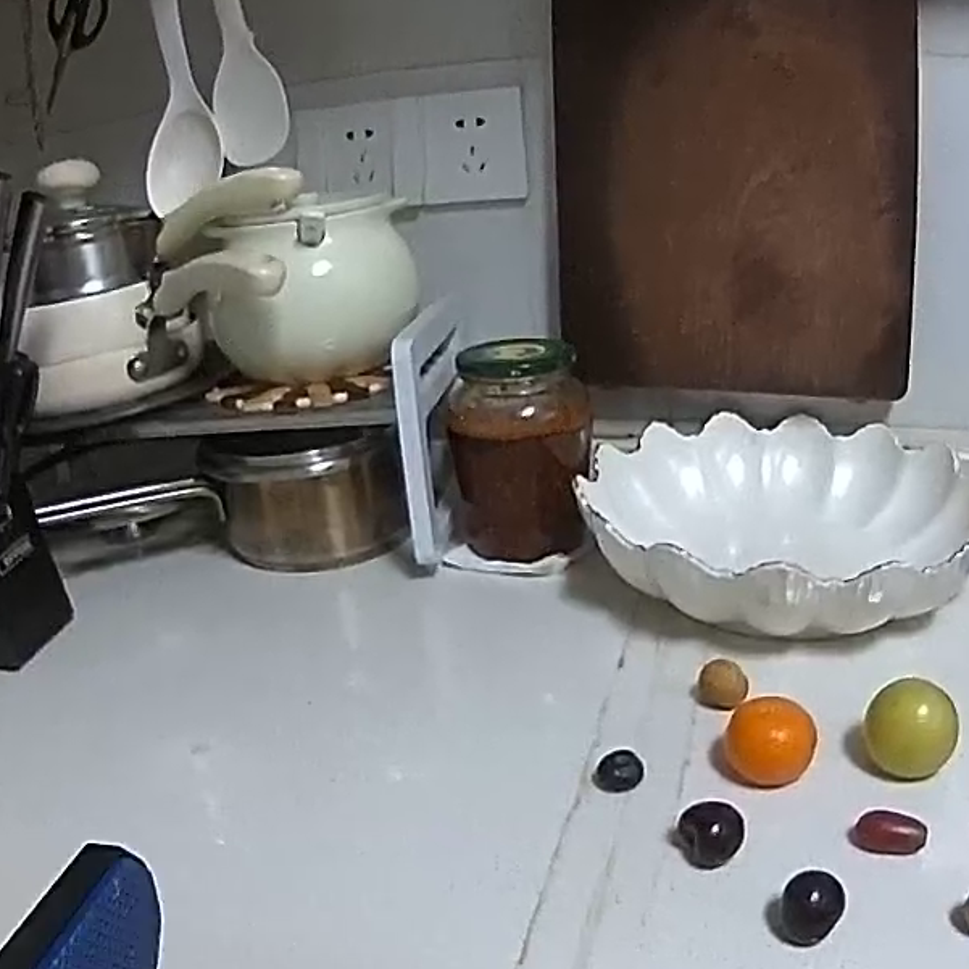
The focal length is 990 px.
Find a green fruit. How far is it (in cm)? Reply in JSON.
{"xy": [913, 729], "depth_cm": 44.5}
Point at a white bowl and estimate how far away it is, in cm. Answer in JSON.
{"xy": [779, 532], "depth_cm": 71.9}
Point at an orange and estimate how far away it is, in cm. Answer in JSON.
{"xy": [769, 737], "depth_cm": 45.4}
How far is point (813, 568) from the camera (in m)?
0.673
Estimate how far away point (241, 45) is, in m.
0.631
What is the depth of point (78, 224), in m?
0.642
